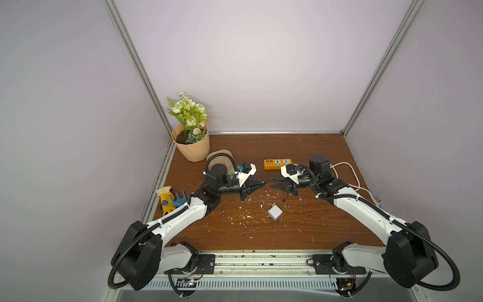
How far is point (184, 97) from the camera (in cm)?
95.5
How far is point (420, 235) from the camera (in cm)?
41.4
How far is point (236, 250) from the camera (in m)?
0.79
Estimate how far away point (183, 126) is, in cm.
99.4
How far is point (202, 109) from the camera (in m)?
0.95
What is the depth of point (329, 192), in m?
0.59
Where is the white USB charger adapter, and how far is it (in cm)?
(275, 212), 86.6 cm
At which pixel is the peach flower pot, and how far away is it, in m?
(199, 151), 0.988 m
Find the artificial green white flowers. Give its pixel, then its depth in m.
(193, 117), 0.927 m
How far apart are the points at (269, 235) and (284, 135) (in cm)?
65.1
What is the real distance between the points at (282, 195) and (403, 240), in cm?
56.6
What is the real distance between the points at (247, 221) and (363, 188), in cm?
62.6
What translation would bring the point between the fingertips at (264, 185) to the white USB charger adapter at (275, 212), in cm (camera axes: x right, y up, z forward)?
6.3, -15.8, 14.3
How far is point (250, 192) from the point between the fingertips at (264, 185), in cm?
6.5
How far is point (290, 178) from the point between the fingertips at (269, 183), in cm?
10.7
